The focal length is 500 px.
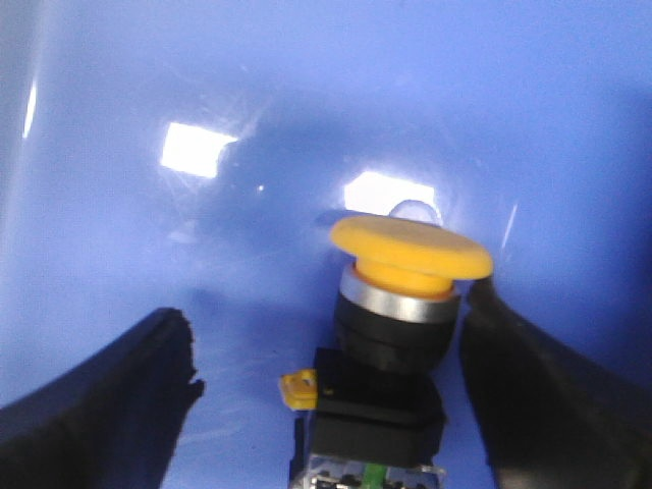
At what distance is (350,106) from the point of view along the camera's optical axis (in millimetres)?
135

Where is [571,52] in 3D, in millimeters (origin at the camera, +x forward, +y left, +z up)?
(132, -64, 45)

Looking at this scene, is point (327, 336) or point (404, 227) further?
point (327, 336)

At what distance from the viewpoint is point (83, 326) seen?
0.142 metres

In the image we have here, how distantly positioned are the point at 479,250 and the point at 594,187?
0.146 ft

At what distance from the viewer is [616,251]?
0.450 ft

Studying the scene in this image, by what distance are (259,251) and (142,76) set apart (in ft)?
0.182

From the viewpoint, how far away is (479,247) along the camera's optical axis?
0.389 feet

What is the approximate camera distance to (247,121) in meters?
0.135

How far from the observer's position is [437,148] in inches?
5.35

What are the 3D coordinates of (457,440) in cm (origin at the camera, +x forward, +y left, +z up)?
(14.5, -3.8, -6.2)

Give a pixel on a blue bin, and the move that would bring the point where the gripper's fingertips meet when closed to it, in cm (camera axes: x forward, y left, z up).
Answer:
(306, 122), offset (1.9, 0.5, 6.0)

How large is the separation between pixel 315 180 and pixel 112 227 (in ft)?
0.187

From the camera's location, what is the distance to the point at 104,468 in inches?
2.96

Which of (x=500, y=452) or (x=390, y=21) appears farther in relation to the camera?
(x=390, y=21)

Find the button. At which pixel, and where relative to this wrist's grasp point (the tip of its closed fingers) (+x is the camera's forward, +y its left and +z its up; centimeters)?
(408,307), offset (-0.5, -1.8, 1.5)

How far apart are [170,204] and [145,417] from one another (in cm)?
6.2

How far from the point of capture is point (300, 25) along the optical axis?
132 millimetres
